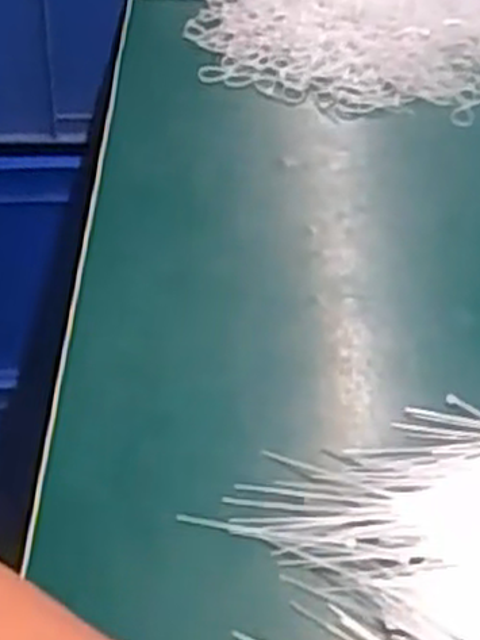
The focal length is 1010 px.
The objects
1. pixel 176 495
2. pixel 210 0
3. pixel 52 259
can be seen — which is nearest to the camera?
pixel 176 495

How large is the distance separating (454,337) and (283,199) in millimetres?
147

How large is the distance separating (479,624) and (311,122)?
0.39 metres

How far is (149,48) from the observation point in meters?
0.78

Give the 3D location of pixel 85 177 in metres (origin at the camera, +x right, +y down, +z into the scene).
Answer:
(-0.144, -0.133, 0.959)

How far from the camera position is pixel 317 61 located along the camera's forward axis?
73.4 cm

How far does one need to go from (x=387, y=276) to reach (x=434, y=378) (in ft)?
0.26

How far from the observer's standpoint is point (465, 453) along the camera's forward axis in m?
0.46

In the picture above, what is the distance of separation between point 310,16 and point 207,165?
0.18 m

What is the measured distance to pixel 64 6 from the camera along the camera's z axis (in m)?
0.88

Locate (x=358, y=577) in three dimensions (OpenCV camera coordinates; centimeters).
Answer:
(4.9, 10.6, 41.6)

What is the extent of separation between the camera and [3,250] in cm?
100.6

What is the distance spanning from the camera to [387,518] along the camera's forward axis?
1.417 feet

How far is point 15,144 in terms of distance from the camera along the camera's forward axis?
941 mm

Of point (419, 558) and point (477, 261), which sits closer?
point (419, 558)

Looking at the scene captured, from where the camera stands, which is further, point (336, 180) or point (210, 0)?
point (210, 0)

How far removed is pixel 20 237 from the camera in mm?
998

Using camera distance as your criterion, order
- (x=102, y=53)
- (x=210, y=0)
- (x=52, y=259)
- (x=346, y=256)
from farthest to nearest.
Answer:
1. (x=52, y=259)
2. (x=102, y=53)
3. (x=210, y=0)
4. (x=346, y=256)

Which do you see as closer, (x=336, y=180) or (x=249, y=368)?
(x=249, y=368)

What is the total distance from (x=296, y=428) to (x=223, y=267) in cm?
12.9

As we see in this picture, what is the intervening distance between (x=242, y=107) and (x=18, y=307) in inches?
17.41

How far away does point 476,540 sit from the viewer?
419 millimetres

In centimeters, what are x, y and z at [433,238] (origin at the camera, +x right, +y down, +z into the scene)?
(11.6, -4.9, 59.8)
